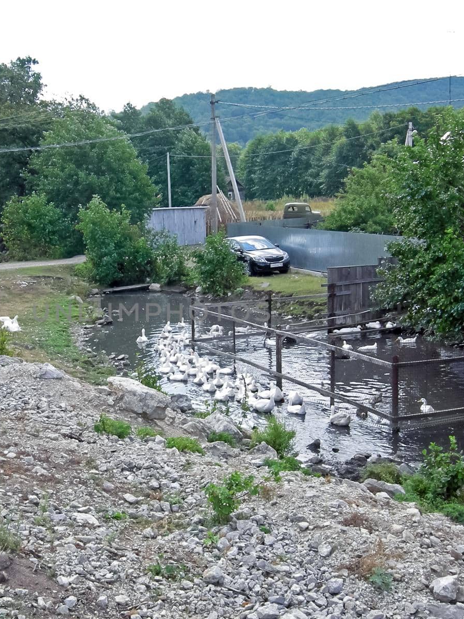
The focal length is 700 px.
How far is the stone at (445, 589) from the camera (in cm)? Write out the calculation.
Opposite edges: (429, 588), (457, 588)
Physical size: about 22.4 cm
Size in the image = 457 - 429 = 28 px
Distance from the camera = focal length * physical size / size in the image = 700 * 22.4 / 28 = 560.0 cm
